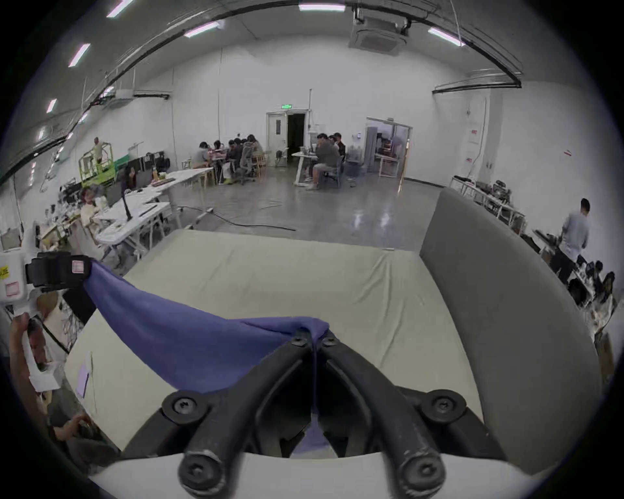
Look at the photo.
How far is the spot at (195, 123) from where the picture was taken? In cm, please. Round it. 540
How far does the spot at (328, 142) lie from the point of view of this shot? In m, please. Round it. 3.44
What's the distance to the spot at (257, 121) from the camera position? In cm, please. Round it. 549
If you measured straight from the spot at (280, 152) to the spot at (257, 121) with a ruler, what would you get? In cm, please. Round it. 153
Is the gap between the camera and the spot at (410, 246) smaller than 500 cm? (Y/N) Y
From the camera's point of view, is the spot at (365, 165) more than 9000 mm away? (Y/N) N
